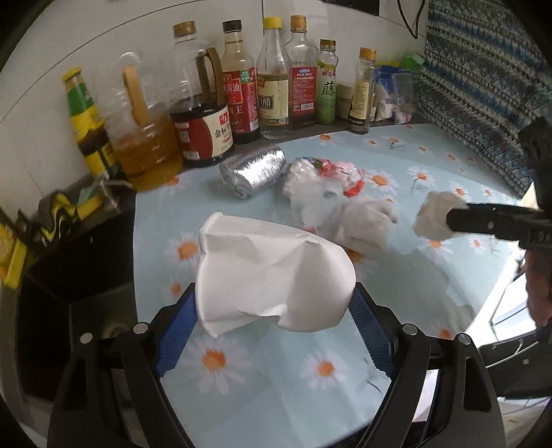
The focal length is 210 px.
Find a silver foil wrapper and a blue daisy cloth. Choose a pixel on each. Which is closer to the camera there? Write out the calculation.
Silver foil wrapper: pixel (248, 173), depth ~ 26.0 cm
Blue daisy cloth: pixel (261, 385), depth ~ 15.4 cm
Comparison: 15.4 < 26.0
Answer: blue daisy cloth
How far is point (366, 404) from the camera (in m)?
0.14
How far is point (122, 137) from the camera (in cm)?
23.7
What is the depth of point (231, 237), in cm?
10.3
